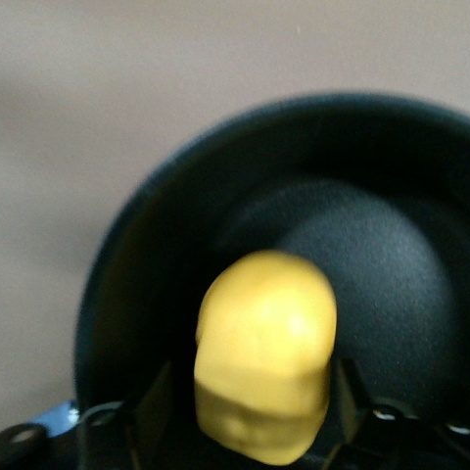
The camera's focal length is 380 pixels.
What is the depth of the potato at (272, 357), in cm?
15.0
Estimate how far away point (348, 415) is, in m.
0.128
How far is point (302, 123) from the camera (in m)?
0.112
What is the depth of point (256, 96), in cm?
20.0
